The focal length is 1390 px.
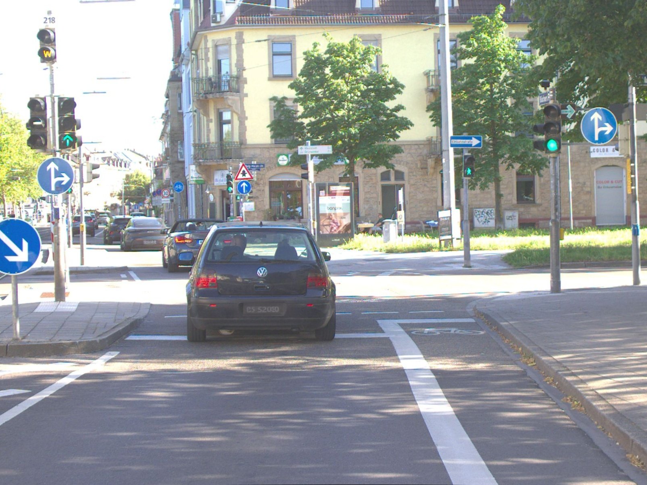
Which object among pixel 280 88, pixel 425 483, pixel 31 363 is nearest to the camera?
pixel 425 483

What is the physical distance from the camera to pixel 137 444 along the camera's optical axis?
29.8ft

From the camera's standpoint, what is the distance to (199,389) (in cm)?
1176

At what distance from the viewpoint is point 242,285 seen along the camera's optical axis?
14923mm

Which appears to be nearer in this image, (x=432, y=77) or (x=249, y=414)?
(x=249, y=414)

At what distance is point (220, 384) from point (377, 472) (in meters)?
4.28

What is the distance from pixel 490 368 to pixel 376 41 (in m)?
62.2

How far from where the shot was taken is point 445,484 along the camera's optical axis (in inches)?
308

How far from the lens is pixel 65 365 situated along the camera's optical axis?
13.6 meters

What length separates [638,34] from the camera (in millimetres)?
19250

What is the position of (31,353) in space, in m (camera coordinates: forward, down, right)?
(14.24, 1.14, -2.99)

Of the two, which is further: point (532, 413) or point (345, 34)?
point (345, 34)

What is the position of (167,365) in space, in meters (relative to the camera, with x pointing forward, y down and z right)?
(13.53, 1.19, -1.52)

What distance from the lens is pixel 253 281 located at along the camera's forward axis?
14.9 metres

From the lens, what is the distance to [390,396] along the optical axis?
11.3 m

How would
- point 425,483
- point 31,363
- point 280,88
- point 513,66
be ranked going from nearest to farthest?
point 425,483
point 31,363
point 513,66
point 280,88

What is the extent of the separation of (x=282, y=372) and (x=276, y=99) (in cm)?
6172

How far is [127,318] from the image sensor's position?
58.1 ft

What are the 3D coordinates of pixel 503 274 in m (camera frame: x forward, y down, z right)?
(28.95, 0.66, 3.77)

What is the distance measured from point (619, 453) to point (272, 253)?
6.83 meters

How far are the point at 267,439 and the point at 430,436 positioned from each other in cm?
118

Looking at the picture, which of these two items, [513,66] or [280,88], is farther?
[280,88]

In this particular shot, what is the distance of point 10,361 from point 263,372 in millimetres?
2951
